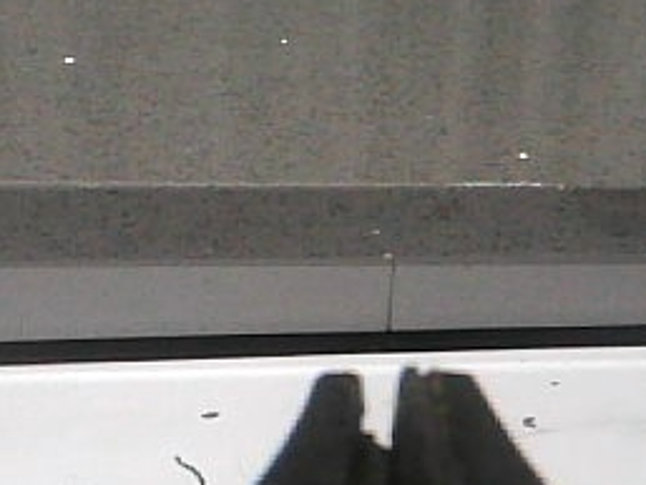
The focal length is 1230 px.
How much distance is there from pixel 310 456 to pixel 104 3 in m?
0.707

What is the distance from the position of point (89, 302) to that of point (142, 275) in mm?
29

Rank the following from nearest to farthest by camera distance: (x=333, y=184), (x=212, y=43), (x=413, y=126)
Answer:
1. (x=333, y=184)
2. (x=413, y=126)
3. (x=212, y=43)

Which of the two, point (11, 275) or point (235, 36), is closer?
point (11, 275)

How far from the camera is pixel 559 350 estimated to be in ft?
2.057

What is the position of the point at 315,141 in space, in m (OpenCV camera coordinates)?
(-0.004, -0.050, 0.610)

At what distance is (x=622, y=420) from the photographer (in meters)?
0.575

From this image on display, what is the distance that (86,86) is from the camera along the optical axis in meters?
0.659

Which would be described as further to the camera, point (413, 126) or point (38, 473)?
point (413, 126)

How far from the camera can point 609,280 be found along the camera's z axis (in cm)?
61.4

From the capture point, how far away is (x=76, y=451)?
54.7 cm

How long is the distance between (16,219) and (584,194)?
26.3 centimetres

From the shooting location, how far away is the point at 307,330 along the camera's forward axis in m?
0.617

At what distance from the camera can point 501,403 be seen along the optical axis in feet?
1.917

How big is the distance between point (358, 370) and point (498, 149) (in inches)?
5.11

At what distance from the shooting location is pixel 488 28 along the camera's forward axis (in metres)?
0.775

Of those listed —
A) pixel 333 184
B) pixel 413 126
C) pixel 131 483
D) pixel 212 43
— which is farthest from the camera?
pixel 212 43

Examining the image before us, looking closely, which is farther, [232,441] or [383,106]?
[383,106]

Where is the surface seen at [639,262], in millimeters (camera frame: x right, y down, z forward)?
(158, 10, 607)

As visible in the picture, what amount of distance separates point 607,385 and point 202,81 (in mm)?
268

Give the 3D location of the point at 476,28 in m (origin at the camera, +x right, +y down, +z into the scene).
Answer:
(0.097, -0.136, 0.774)

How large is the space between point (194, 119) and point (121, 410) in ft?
0.498

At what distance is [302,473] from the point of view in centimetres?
10.2
